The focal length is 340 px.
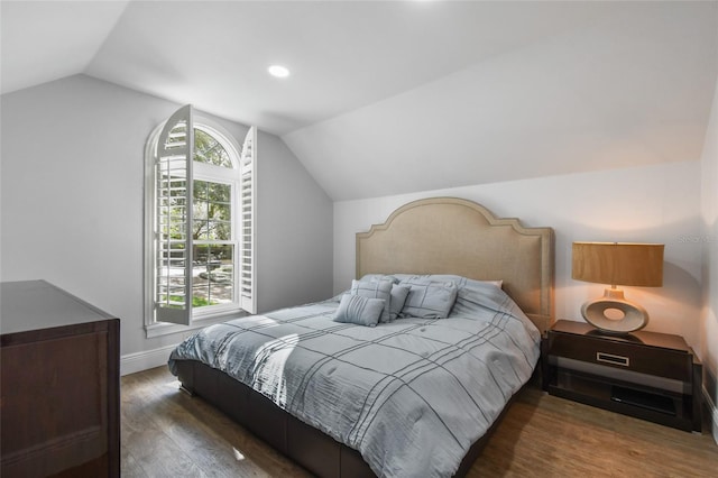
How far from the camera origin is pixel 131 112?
10.2 feet

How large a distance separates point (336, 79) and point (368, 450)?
2640 millimetres

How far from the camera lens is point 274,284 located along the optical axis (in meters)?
4.20

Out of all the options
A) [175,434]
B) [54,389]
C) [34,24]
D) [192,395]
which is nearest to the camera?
[54,389]

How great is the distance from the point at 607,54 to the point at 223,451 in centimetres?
346

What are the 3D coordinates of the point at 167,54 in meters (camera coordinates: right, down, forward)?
(-1.42, -1.37, 2.51)

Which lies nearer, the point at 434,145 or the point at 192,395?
the point at 192,395

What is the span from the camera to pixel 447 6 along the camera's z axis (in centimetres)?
194

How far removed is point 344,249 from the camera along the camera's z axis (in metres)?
4.89

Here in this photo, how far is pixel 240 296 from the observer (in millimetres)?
3703

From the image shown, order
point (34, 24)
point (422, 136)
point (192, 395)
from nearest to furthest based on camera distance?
point (34, 24), point (192, 395), point (422, 136)

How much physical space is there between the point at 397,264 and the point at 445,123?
168 centimetres

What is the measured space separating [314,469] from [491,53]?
2.86 meters

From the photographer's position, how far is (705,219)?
245 centimetres

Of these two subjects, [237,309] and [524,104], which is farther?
[237,309]

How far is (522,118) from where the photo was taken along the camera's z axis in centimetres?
292

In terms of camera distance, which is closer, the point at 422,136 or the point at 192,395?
the point at 192,395

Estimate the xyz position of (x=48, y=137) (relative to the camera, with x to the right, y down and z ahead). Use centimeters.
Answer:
(-246, -80, 267)

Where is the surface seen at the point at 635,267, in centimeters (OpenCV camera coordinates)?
(199, 21, 242)

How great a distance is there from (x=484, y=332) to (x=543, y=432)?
69 cm

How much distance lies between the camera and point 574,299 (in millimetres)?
3072

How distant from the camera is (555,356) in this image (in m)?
2.73

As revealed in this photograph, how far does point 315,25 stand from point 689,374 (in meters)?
3.31
